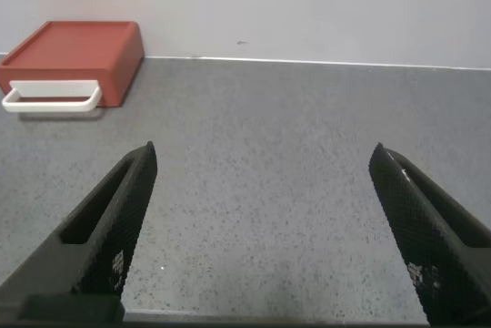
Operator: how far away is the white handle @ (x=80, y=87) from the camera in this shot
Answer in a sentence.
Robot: The white handle @ (x=80, y=87) sits 50.4 centimetres from the camera.
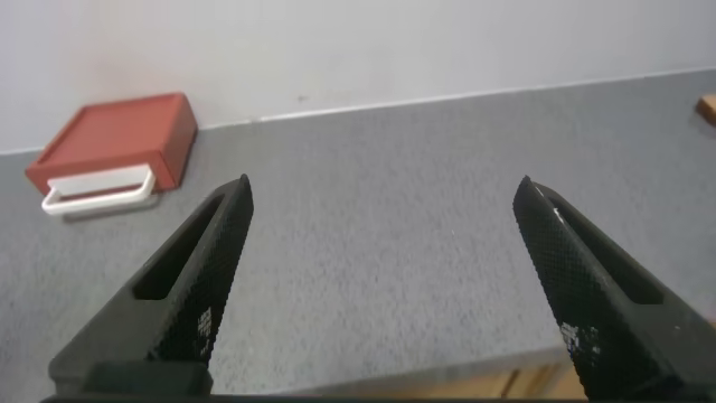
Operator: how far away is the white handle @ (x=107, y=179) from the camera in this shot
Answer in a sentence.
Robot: The white handle @ (x=107, y=179) sits 55.5 centimetres from the camera.
